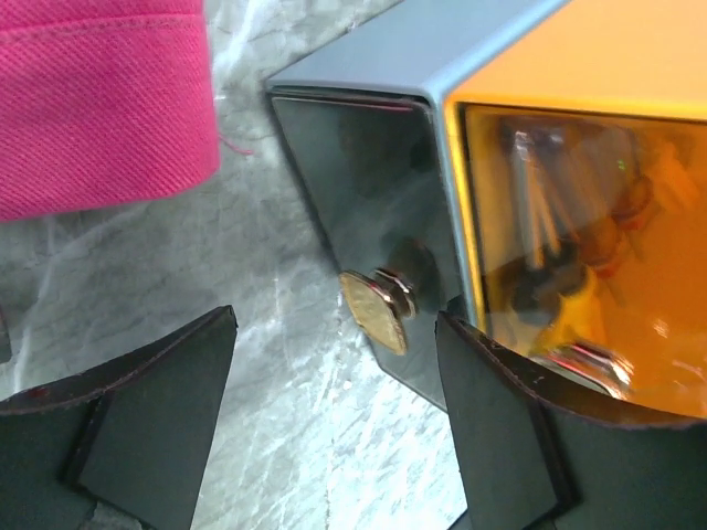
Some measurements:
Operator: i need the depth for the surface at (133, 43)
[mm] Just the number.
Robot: 96
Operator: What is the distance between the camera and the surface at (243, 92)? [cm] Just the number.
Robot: 14.3
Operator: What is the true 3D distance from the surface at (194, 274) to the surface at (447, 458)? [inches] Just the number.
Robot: 12.1
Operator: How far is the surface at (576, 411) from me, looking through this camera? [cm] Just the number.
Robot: 6.8
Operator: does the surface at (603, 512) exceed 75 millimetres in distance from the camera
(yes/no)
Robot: no
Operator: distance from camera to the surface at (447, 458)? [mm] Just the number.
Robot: 372
